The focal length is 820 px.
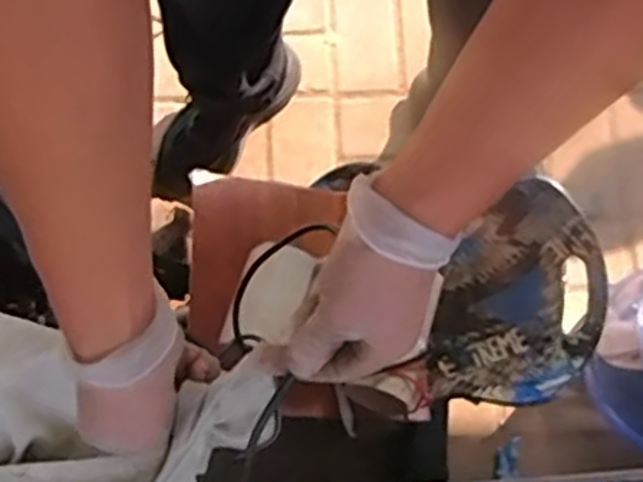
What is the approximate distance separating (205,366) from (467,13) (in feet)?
1.59

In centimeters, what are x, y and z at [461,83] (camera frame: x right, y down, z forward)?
(6.5, -7.4, 39.2)

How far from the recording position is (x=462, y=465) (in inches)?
41.24

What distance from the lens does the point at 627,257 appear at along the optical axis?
3.745ft

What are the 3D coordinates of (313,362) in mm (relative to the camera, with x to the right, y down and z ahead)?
(-5, 69, 459)

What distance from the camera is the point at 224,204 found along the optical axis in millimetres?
944

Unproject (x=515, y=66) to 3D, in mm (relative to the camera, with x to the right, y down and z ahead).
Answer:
(85, -77, 369)

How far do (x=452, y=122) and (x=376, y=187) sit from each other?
0.06 m

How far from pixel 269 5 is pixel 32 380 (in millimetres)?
510

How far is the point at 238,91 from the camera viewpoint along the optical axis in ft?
3.34

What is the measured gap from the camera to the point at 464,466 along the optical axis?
104.6cm

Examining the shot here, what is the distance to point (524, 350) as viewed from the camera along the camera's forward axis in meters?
0.94

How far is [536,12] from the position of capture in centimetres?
35.8

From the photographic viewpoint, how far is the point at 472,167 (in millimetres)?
389

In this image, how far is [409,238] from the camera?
0.40 m
